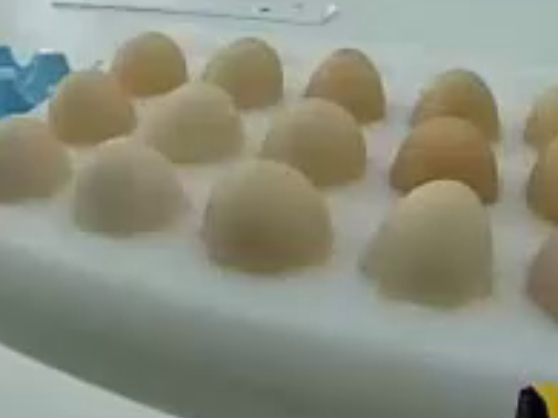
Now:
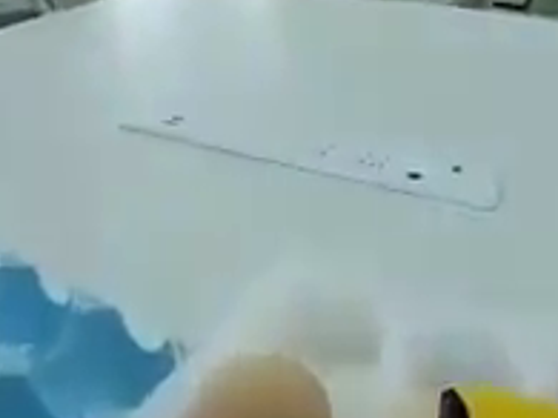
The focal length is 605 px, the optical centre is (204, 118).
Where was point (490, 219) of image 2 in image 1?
[323, 26]
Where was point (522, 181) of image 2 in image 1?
[352, 10]
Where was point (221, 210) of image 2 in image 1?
[131, 33]
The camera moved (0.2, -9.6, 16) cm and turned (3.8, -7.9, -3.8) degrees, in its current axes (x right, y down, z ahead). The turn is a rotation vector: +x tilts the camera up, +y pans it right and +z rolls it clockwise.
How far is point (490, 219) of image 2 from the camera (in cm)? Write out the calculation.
Match in image 1: (323, 26)
Lens distortion: too large to triangulate
Depth by eye ≈ 33.2 cm
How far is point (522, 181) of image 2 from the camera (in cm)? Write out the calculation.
Match in image 1: (352, 10)
Lens distortion: too large to triangulate
Depth by eye ≈ 36.9 cm
